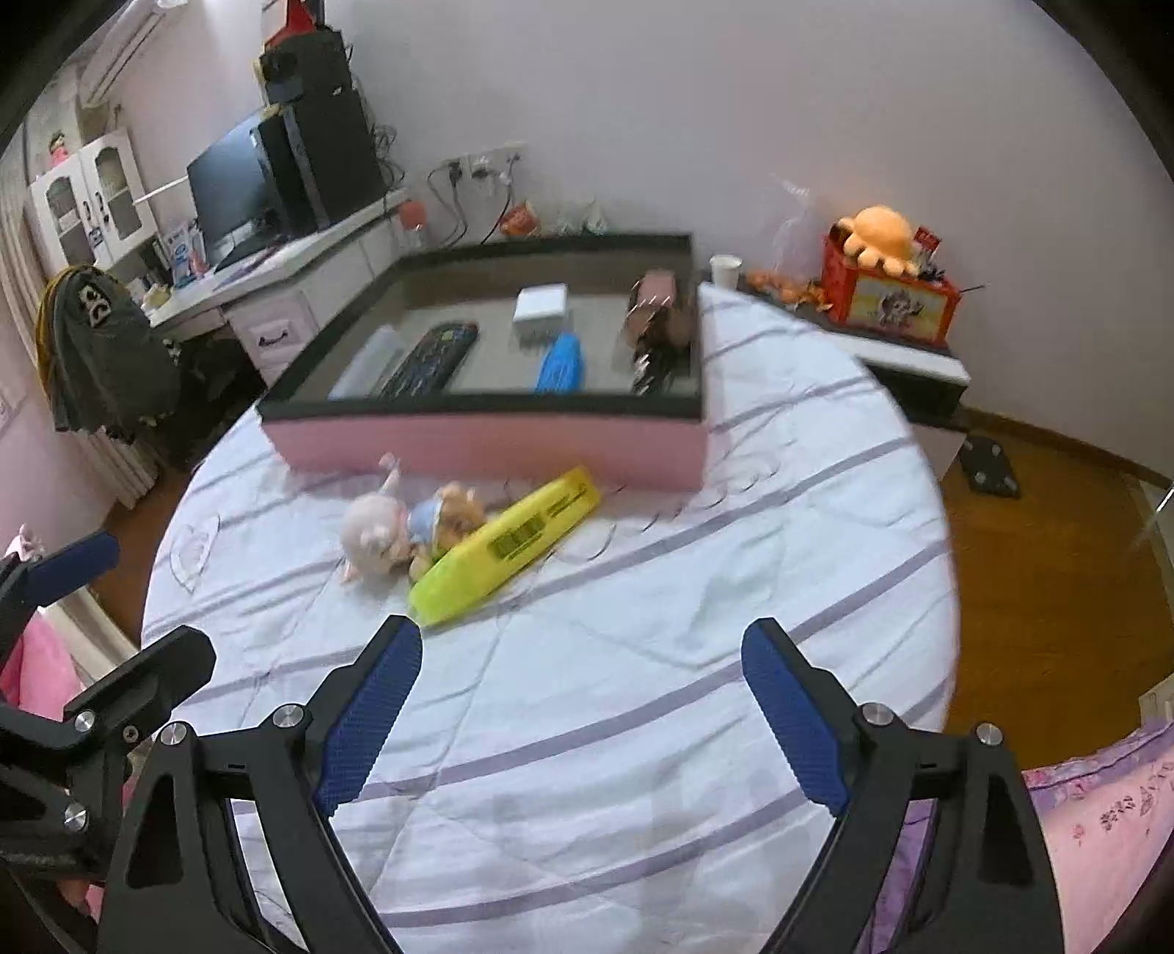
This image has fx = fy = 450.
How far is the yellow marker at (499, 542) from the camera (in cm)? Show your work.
True size ≈ 2.6 cm
Endpoints: (485, 524), (520, 570)
Size in pixels = √((520 − 485)² + (570 − 524)²) = 58 px
Depth = focal length × true size ÷ size in pixels = 450 × 2.6 ÷ 58 = 20.2 cm
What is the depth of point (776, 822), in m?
0.121
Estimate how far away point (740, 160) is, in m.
0.798
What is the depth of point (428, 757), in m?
0.154
